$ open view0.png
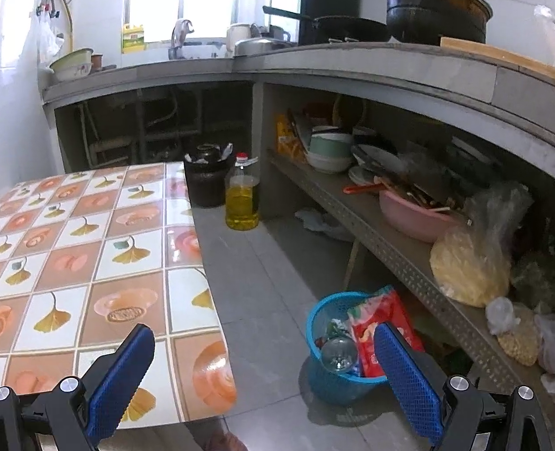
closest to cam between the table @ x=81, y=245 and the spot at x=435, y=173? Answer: The table @ x=81, y=245.
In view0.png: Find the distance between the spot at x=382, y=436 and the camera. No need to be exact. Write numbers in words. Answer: Four hundred eighty-eight millimetres.
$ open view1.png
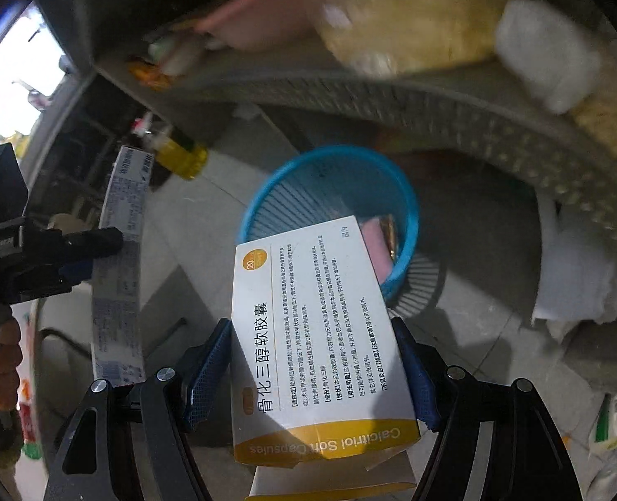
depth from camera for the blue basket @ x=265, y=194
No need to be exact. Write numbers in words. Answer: Four hundred two millimetres.
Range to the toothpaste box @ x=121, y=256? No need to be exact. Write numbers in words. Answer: One hundred seventy-three millimetres.
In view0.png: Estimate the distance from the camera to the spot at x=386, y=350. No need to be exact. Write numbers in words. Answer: Ninety-eight millimetres.
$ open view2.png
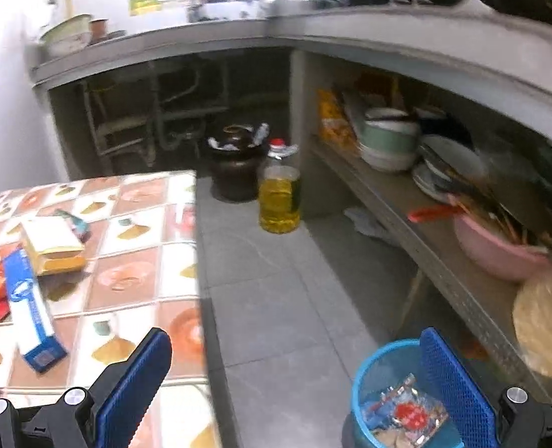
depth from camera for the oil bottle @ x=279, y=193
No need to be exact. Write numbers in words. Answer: One thousand one hundred one millimetres.
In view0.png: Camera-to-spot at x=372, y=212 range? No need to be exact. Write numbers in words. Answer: Six hundred eighty-eight millimetres.
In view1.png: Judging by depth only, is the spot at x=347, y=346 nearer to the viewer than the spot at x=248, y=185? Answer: Yes.
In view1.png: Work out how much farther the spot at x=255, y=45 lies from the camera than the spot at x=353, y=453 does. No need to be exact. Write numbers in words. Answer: Two hundred two millimetres.
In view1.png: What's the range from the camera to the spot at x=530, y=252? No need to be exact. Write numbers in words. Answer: Three hundred forty-five millimetres.
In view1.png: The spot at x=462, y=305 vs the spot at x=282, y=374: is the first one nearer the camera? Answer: No.
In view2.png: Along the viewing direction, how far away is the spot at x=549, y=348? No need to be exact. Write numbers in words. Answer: Two hundred eighty-three millimetres.
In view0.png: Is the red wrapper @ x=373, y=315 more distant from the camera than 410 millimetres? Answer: Yes.
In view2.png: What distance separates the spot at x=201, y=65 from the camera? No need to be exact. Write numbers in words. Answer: One thousand two hundred thirty millimetres.
